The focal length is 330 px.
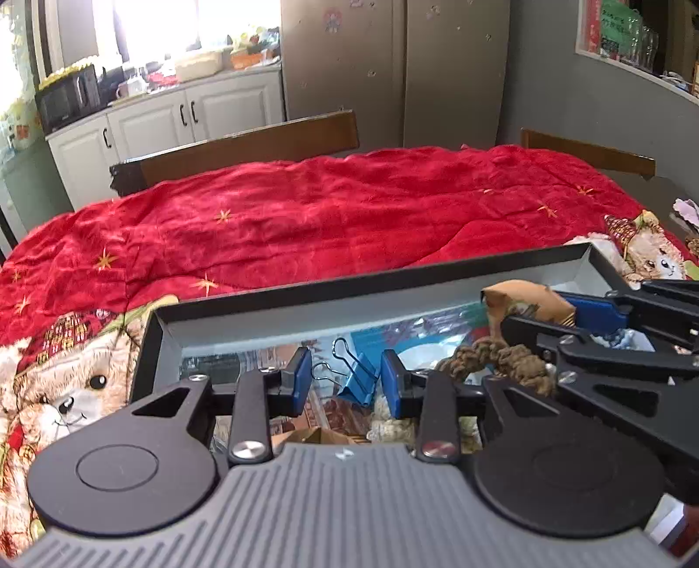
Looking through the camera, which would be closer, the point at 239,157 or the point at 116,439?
the point at 116,439

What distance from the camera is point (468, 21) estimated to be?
89.5 centimetres

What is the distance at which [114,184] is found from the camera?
0.458m

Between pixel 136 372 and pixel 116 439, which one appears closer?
pixel 116 439

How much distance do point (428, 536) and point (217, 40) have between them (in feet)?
6.577

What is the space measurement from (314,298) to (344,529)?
0.149 m

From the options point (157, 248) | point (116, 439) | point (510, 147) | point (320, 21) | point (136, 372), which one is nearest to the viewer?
point (116, 439)

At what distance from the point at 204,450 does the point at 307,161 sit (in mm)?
357

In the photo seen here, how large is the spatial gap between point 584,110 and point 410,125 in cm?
69.3

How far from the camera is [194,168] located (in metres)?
0.504

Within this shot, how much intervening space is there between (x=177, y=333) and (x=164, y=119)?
5.059 feet

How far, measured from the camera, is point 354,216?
11.38 inches

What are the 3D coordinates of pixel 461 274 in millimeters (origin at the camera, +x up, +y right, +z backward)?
(2, 74, -197)

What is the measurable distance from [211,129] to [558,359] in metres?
1.617

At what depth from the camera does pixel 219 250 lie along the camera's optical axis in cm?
26.5

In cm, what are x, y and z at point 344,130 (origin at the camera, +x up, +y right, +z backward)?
(25.8, -0.2, -53.2)

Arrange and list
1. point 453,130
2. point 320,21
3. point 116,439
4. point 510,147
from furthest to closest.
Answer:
point 453,130 > point 320,21 > point 510,147 > point 116,439

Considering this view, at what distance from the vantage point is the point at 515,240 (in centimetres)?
27.0

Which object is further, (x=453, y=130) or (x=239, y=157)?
(x=453, y=130)

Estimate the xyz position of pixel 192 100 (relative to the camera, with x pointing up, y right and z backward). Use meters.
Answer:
(0.826, -0.714, -1.236)

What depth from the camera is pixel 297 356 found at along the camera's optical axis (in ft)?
0.427

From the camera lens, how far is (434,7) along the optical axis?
853 mm

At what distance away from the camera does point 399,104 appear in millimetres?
1110
